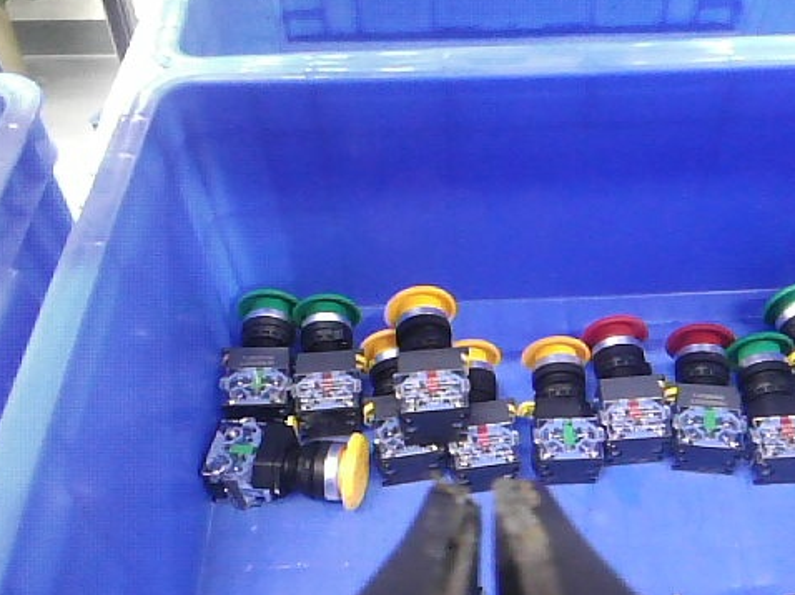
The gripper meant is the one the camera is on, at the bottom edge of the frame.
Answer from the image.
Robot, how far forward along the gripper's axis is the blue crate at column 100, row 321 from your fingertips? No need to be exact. 189 mm
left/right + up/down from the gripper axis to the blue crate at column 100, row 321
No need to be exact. Left: 136 mm, then down: 22 mm
